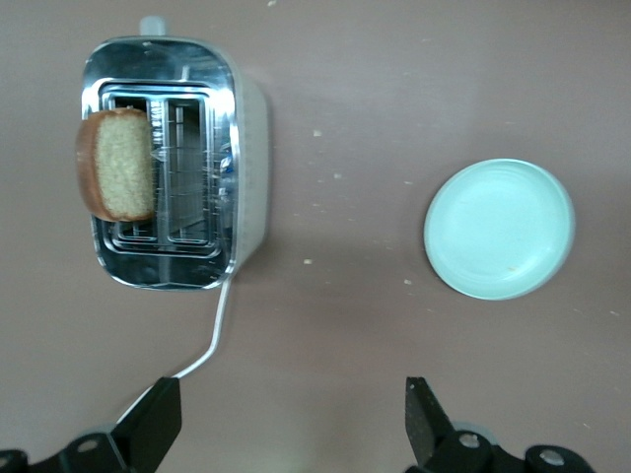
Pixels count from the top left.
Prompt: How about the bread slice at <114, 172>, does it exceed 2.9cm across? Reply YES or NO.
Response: YES

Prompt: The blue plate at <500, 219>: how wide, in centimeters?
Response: I'd estimate 20.2cm.

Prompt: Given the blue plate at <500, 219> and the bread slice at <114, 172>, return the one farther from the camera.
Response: Looks like the blue plate.

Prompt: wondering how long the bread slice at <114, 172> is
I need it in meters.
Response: Around 0.098m long.

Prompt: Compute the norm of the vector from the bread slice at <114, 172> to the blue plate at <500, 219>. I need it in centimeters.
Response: Approximately 48.3cm.

